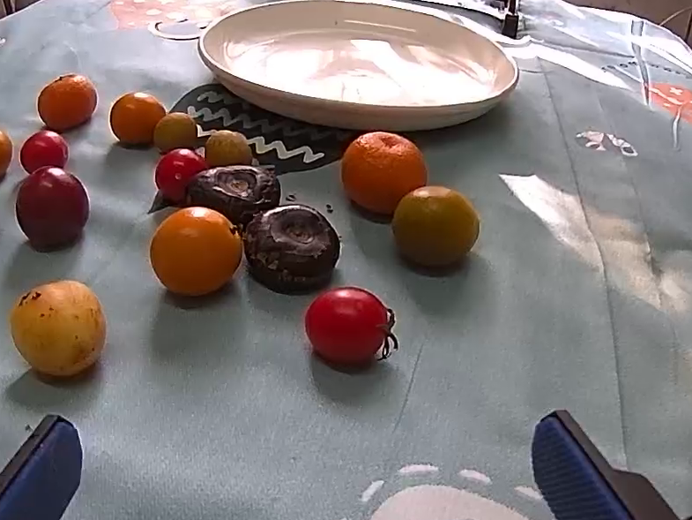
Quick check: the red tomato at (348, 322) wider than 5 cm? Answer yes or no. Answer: No
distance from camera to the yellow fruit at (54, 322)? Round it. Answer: ~18 cm
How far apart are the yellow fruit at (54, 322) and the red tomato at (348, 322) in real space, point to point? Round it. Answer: ~11 cm
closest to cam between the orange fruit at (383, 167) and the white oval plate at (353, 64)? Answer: The orange fruit
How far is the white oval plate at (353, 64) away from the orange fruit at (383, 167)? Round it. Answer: ~21 cm
